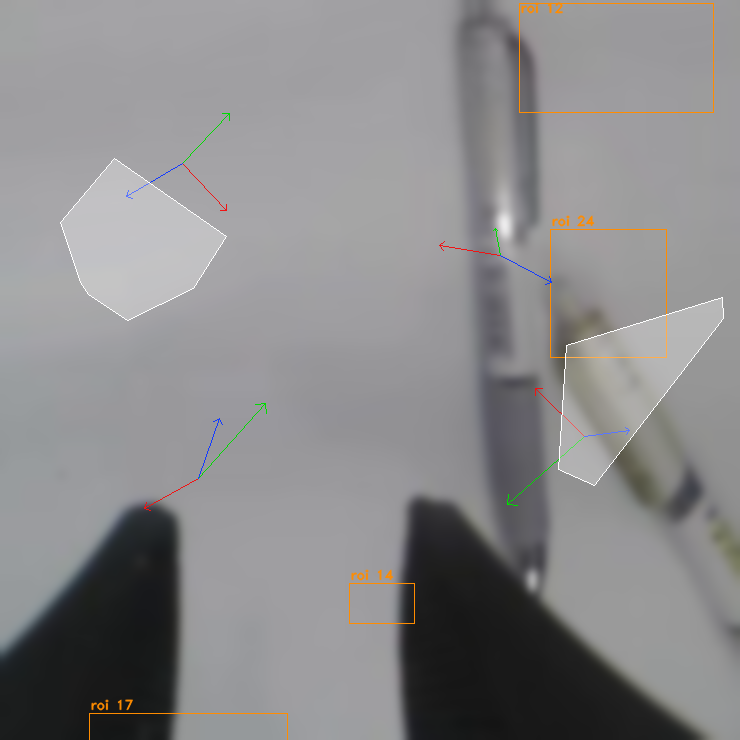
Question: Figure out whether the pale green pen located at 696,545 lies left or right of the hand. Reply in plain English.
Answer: Right, that's it.

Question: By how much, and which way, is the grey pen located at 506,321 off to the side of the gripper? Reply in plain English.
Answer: Probably 5.1 cm right.

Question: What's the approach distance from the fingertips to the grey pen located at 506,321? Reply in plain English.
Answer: Close to 12.3 cm.

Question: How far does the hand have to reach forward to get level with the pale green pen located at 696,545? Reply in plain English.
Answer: I'd say 11.1 cm.

